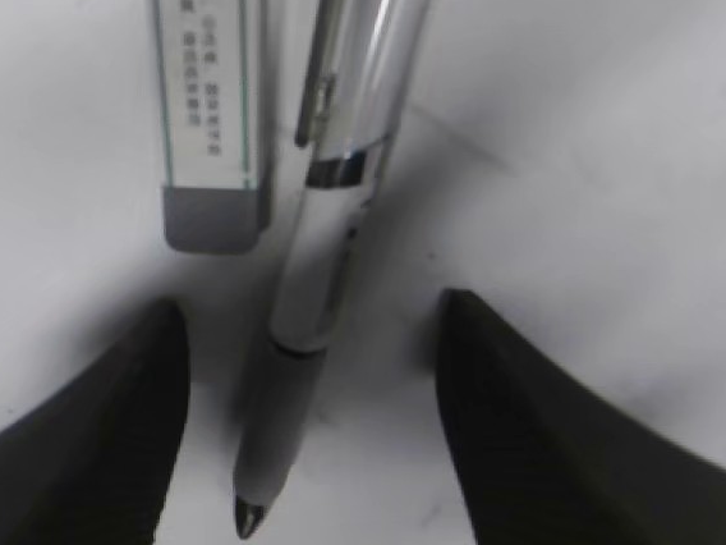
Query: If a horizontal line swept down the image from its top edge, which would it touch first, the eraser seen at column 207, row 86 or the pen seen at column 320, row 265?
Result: the eraser
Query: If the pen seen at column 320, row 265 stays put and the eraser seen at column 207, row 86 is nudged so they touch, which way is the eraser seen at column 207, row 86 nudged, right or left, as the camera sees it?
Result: right
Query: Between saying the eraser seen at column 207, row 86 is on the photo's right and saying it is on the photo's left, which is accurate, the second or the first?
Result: the second
